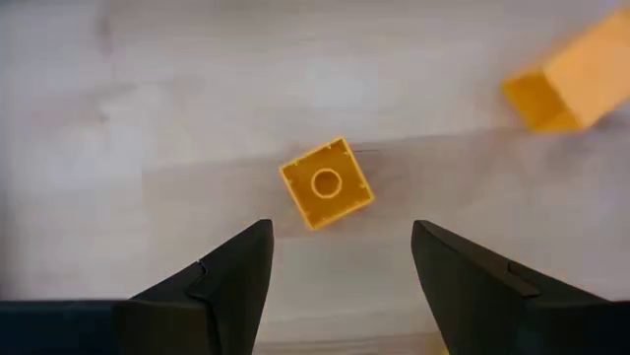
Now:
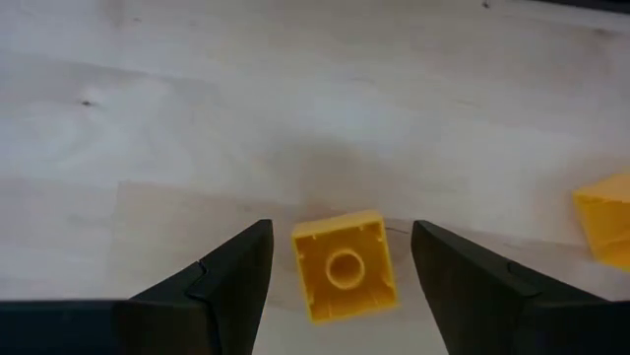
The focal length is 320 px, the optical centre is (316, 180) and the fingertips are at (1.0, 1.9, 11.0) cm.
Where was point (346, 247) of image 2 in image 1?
[323, 166]
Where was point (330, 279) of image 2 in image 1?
[317, 193]
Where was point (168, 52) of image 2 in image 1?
[153, 61]
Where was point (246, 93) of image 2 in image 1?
[220, 75]
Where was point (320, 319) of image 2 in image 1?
[317, 224]
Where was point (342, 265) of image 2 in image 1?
[323, 181]
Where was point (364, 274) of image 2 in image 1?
[342, 183]
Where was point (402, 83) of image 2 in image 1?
[338, 35]
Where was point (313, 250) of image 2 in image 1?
[298, 175]
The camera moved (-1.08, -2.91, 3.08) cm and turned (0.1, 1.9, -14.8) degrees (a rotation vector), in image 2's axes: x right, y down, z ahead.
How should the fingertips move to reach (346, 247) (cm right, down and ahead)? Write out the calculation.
Same point in image 1: (323, 166)
Lens distortion: small
Corrected for the turn = (323, 166) rotated by (-0.1, -1.9, 14.8) degrees = (316, 167)
Shift in y = 167 − 247 = -80 px
Pixels from centre = 167 − 180 = -13 px
Depth = (focal length × move down − pixels from centre × move ahead) ÷ shift = (320 × (-2.91) − (-13) × 3.08) ÷ (-80) = (-931.2 − (-40.04)) ÷ (-80) = -891.16 ÷ (-80) = 11.1 cm
Right of the camera = (x − centre x) × depth ÷ focal length = (346 − 316) × 11.1 ÷ 320 = 1.0 cm
Down from the camera = (y − centre y) × depth ÷ focal length = (247 − 180) × 11.1 ÷ 320 = 2.3 cm
Offset = (right, down, depth) − fingertips = (1.0, 2.3, 11.1) − (1.0, 1.9, 11.0) = (0.0, 0.4, 0.1) cm
Would the fingertips close on that exact spot? yes
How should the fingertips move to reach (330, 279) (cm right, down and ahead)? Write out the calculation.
Same point in image 1: (317, 193)
Lens distortion: small
Corrected for the turn = (317, 193) rotated by (-0.1, -1.9, 14.8) degrees = (303, 192)
Shift in y = 192 − 279 = -87 px
Pixels from centre = 192 − 180 = 12 px
Depth = (focal length × move down − pixels from centre × move ahead) ÷ shift = (320 × (-2.91) − 12 × 3.08) ÷ (-87) = (-931.2 − 36.96) ÷ (-87) = -968.16 ÷ (-87) = 11.1 cm
Right of the camera = (x − centre x) × depth ÷ focal length = (330 − 316) × 11.1 ÷ 320 = 0.5 cm
Down from the camera = (y − centre y) × depth ÷ focal length = (279 − 180) × 11.1 ÷ 320 = 3.4 cm
Offset = (right, down, depth) − fingertips = (0.5, 3.4, 11.1) − (1.0, 1.9, 11.0) = (-0.5, 1.5, 0.1) cm
Would the fingertips close on that exact spot? maybe
